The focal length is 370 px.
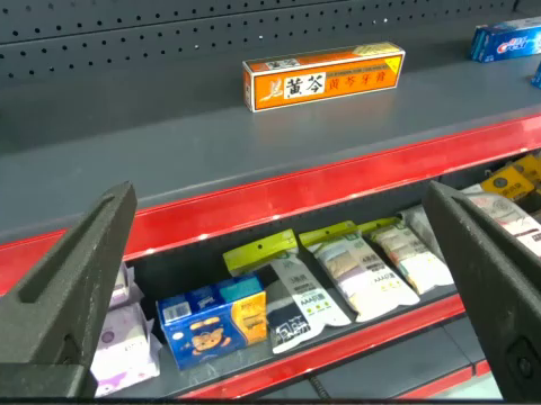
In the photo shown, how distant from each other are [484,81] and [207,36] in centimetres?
37.5

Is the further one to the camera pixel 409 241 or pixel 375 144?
pixel 409 241

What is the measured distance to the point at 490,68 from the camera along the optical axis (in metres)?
0.514

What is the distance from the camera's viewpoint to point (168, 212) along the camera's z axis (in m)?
0.313

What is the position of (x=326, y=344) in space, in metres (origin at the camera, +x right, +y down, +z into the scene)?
(0.098, 0.249, 0.648)

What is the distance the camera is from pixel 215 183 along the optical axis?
1.062 ft

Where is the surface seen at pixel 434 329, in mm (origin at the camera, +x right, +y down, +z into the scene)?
(477, 369, 1088)

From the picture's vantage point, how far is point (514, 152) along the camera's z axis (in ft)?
1.410

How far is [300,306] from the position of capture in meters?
0.660

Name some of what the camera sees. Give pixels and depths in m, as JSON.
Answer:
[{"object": "orange box", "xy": [321, 75], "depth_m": 0.421}]

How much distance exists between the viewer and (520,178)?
0.913 m

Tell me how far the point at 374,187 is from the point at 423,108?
119 millimetres

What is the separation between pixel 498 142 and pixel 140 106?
40.8 cm

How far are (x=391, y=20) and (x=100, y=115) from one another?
0.492 metres

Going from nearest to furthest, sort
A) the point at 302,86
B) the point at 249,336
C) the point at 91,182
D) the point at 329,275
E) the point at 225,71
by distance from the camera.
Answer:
the point at 91,182, the point at 302,86, the point at 225,71, the point at 249,336, the point at 329,275

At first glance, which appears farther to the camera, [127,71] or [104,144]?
[127,71]

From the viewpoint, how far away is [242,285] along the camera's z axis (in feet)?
1.875

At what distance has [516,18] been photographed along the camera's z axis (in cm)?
67.2
